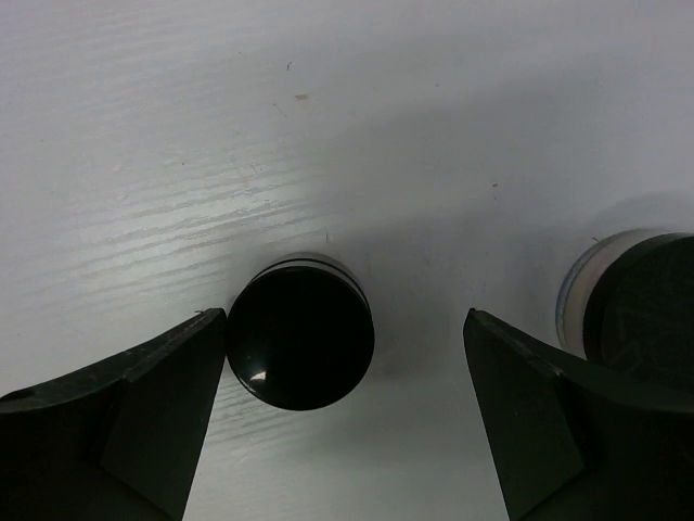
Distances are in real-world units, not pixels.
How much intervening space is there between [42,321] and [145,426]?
0.095 metres

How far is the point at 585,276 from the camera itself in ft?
0.486

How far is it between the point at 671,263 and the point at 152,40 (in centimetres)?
18.4

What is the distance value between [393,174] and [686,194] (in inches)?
4.30

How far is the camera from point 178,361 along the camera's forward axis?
0.108 metres

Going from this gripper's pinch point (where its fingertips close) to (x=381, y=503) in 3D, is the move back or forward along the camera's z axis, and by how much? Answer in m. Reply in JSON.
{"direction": "forward", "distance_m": 0.020}

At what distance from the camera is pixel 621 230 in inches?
6.17

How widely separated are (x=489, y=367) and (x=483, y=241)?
52mm

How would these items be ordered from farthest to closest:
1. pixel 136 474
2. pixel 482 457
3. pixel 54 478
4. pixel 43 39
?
pixel 482 457 → pixel 43 39 → pixel 136 474 → pixel 54 478

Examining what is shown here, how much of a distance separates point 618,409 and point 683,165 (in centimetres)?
13.5

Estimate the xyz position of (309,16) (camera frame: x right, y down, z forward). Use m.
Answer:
(-0.011, -0.082, 0.144)

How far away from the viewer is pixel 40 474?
2.41 inches

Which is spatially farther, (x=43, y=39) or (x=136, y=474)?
(x=43, y=39)

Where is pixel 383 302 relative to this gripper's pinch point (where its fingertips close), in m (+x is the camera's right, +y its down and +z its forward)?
(0.015, -0.005, 0.009)

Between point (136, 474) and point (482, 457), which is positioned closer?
point (136, 474)

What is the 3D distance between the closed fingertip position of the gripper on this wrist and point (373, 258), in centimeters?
2.4

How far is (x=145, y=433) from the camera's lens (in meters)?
0.091

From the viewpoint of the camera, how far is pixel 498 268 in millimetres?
157

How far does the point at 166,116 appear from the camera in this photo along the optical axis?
0.147 m

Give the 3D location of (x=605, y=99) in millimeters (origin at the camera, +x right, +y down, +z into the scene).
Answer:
(94, -57, 150)

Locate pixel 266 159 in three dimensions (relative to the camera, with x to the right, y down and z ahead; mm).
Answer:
(-27, -35, 150)

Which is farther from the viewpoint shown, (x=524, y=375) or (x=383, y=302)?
(x=383, y=302)

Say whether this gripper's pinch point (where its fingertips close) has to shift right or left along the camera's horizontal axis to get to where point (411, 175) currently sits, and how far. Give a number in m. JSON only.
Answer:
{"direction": "right", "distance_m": 0.024}

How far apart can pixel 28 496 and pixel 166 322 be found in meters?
0.098

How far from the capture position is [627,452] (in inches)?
2.43

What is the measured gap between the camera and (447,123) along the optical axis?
15.0cm

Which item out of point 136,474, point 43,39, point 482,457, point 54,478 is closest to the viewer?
point 54,478
